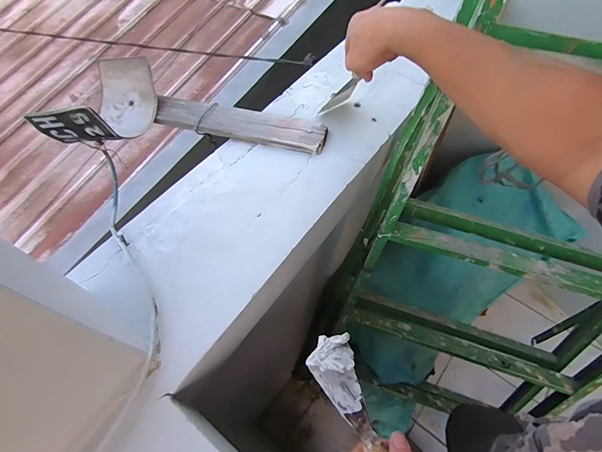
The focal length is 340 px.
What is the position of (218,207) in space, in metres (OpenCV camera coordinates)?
(-0.123, -0.027, 0.503)

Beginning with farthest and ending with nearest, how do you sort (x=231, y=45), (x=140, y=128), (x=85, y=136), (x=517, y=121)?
(x=231, y=45) → (x=140, y=128) → (x=85, y=136) → (x=517, y=121)

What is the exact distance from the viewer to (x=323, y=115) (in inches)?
23.44

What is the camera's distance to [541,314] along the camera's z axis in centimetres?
127.3

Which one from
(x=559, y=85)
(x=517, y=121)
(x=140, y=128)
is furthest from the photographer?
(x=140, y=128)

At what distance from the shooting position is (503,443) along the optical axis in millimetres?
477

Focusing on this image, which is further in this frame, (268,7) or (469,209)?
(268,7)

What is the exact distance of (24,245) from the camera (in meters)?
1.78

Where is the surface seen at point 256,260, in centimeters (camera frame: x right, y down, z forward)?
(-6.0, 4.7, 45.8)

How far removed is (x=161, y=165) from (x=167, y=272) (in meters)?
1.74

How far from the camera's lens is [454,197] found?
1.02 metres

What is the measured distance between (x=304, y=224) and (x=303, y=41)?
2175 millimetres

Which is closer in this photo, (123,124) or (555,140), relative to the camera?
(555,140)

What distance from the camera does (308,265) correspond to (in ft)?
2.67

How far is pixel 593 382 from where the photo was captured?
0.70 m

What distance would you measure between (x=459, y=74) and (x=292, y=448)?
1181 mm

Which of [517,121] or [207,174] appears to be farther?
[207,174]

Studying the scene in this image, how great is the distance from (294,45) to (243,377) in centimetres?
220.7

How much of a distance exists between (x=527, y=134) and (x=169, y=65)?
2446 mm

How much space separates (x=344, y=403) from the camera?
313mm

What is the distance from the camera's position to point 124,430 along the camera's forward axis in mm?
342

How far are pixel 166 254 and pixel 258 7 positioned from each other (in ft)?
8.38

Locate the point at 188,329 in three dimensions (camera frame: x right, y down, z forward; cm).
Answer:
(-13.9, 12.8, 41.9)
